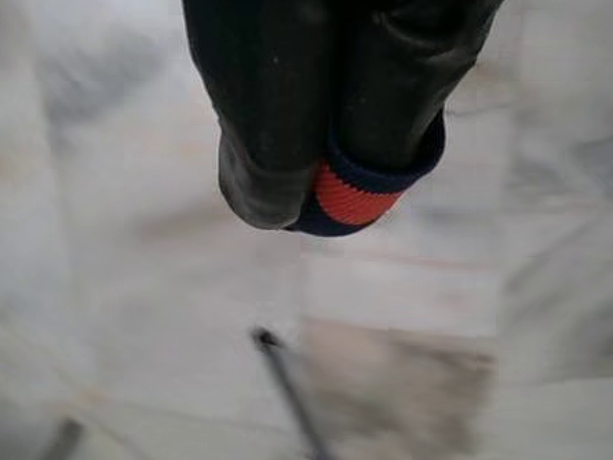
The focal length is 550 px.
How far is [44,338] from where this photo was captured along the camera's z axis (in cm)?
80.3

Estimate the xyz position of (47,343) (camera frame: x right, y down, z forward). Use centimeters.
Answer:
(-38.4, 16.8, 80.7)

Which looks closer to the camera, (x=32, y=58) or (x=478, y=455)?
(x=32, y=58)

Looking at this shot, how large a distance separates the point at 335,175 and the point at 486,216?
0.72 m

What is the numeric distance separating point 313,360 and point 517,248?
0.34m

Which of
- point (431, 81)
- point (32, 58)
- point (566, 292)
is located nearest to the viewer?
point (431, 81)

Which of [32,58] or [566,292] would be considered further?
[566,292]

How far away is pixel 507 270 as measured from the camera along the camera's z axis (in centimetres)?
79.0

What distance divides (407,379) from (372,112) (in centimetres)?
83.9

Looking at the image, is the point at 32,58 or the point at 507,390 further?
the point at 507,390

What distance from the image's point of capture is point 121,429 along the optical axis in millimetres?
861

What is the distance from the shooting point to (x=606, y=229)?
775mm

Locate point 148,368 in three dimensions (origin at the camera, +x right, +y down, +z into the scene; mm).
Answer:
(-239, 209, 825)

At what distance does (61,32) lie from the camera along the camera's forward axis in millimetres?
628

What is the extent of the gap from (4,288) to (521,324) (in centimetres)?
75.8

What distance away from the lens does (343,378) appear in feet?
2.77

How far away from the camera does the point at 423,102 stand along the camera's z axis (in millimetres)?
60

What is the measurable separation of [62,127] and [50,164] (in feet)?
0.18

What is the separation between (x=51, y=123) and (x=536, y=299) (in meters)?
0.70

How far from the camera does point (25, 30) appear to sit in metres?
0.63

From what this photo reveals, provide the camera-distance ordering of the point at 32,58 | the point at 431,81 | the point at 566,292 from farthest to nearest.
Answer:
the point at 566,292 → the point at 32,58 → the point at 431,81

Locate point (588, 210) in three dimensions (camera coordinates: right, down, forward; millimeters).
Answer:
(390, -28, 761)

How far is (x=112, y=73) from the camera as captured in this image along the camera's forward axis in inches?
25.49
